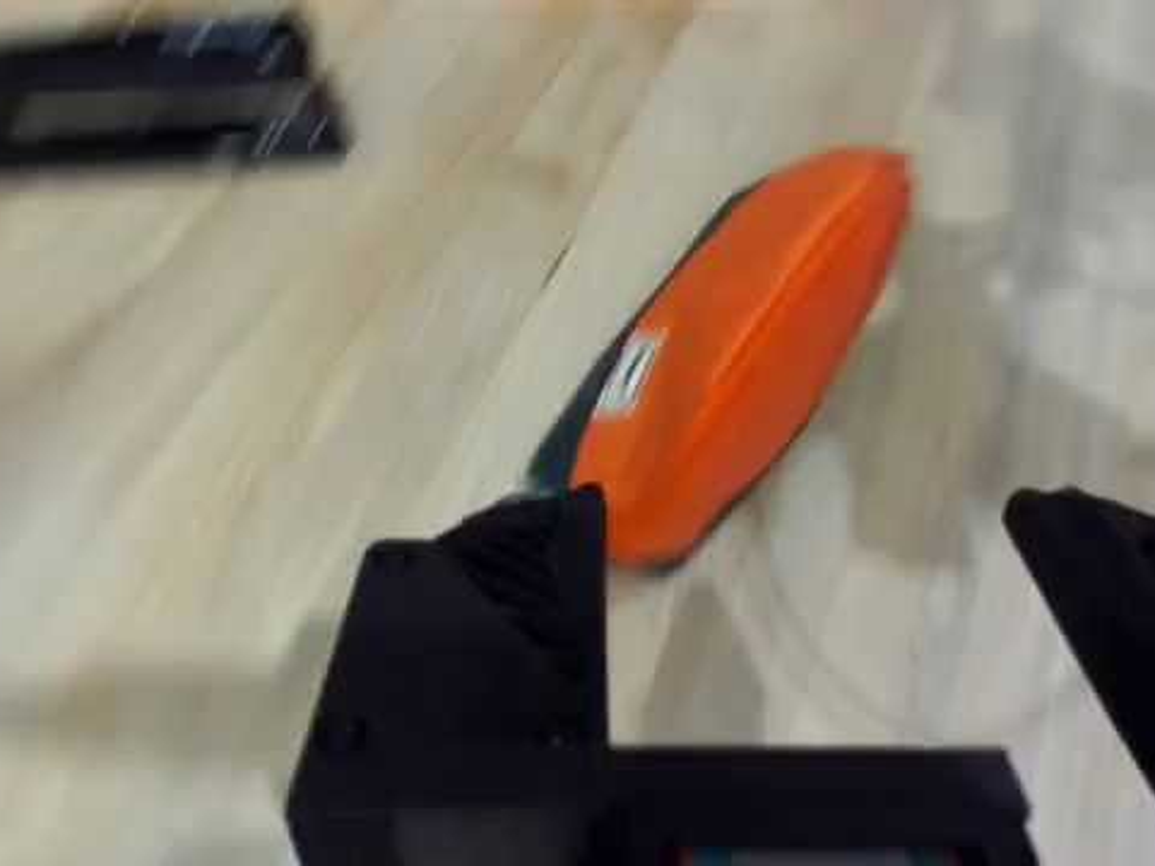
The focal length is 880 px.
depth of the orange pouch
From the lens, the orange pouch is about 0.307 meters away.
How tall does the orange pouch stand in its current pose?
The orange pouch stands 0.096 meters high.
